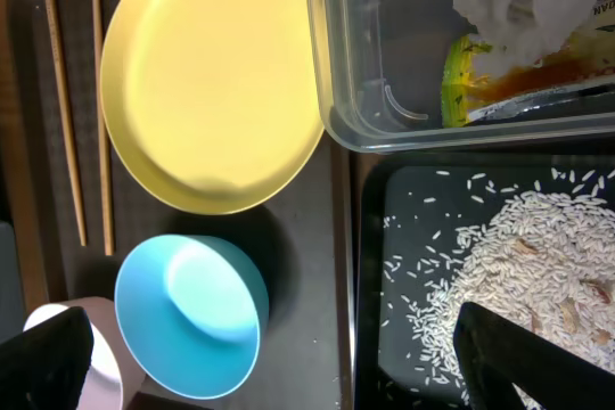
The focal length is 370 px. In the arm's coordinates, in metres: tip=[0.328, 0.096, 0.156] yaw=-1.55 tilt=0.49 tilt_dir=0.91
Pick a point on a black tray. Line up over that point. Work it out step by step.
Black tray: pixel (403, 175)
Spot straight below the gripper: (359, 229)
Gap right in the image ≈ 0.026 m
Gap up in the image ≈ 0.035 m
Image right, in the arm's axes = (cos(yaw), sin(yaw)) = (cos(-1.55), sin(-1.55)) = (0.021, -1.000)
Image up, in the arm's axes = (-sin(yaw), cos(yaw)) = (1.000, 0.021)
Move = gap right × image right + gap up × image up = 0.026 × (0.021, -1.000) + 0.035 × (1.000, 0.021) = (0.036, -0.025) m
Goal = tip + move = (0.328, 0.096) + (0.036, -0.025) = (0.364, 0.071) m
Length of the move = √(0.036² + (-0.025)²) = 0.044 m
Lined up before moving (within 0.02 m)? 0.044 ≥ 0.02, so no
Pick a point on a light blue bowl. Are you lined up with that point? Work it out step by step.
Light blue bowl: pixel (191, 297)
Spot straight below the gripper: (359, 229)
Gap right in the image ≈ -0.135 m
Gap up in the image ≈ -0.071 m
Image right, in the arm's axes = (cos(yaw), sin(yaw)) = (cos(-1.55), sin(-1.55)) = (0.021, -1.000)
Image up, in the arm's axes = (-sin(yaw), cos(yaw)) = (1.000, 0.021)
Move = gap right × image right + gap up × image up = -0.135 × (0.021, -1.000) + (-0.071) × (1.000, 0.021) = (-0.074, 0.134) m
Goal = tip + move = (0.328, 0.096) + (-0.074, 0.134) = (0.254, 0.230) m
Length of the move = √((-0.074)² + 0.134²) = 0.153 m
Lined up (within 0.02 m)? 0.153 ≥ 0.02, so no
